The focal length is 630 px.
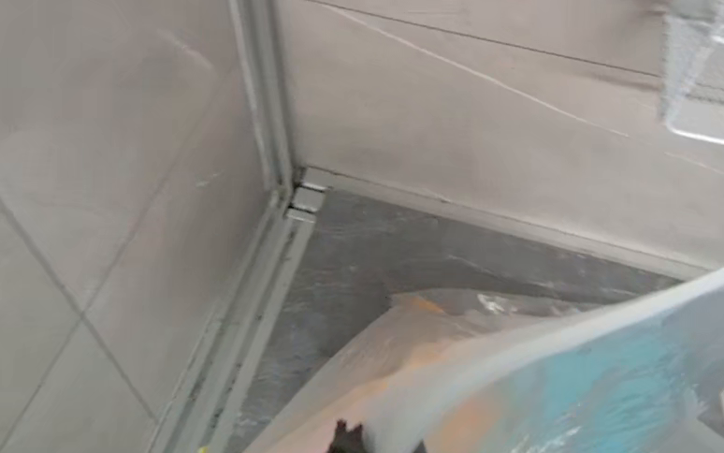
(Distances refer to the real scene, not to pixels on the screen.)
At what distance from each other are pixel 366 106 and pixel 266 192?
0.559 feet

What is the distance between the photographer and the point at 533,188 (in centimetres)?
67.9

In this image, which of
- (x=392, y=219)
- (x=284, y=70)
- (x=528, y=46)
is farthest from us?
(x=392, y=219)

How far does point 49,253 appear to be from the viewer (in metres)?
0.42

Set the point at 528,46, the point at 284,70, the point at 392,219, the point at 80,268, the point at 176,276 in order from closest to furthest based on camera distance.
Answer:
1. the point at 80,268
2. the point at 528,46
3. the point at 176,276
4. the point at 284,70
5. the point at 392,219

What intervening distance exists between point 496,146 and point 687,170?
182 mm

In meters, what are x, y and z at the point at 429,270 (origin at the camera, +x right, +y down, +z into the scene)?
(0.073, 0.038, 0.682)

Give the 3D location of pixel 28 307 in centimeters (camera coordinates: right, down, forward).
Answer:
(-21.1, 4.4, 42.0)

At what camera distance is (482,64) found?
1.855ft

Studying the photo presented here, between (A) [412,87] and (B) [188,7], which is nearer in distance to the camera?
(B) [188,7]

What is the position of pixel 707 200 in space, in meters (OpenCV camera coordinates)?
(0.341, -0.027, 0.613)

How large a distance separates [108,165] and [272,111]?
0.24 meters

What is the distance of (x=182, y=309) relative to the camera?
2.085 ft

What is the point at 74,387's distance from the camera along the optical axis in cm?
49.4

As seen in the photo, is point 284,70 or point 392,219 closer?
point 284,70

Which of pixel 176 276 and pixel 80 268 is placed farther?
pixel 176 276

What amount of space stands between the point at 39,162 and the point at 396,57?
329mm

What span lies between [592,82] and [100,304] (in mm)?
442

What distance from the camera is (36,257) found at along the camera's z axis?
412 millimetres

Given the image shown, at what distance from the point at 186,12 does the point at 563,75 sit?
0.33m

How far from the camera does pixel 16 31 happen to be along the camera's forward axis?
13.36 inches

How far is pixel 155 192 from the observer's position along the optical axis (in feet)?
1.73

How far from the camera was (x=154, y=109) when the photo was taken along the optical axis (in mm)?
489
